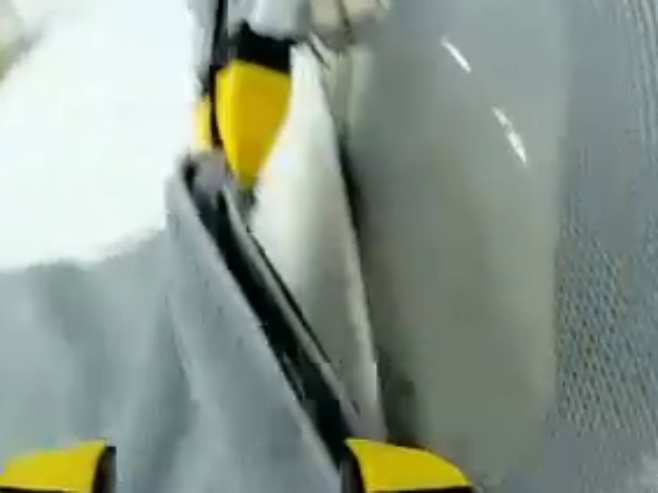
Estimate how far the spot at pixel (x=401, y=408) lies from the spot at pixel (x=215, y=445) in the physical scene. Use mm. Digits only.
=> 81
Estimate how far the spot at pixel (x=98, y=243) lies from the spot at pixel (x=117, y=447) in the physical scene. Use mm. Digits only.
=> 146
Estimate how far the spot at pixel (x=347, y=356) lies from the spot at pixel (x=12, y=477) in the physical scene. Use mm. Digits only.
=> 160
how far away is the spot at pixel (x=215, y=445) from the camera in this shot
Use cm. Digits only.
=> 18.4
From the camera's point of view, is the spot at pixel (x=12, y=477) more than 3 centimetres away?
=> yes
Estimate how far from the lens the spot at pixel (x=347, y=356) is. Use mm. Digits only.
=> 220
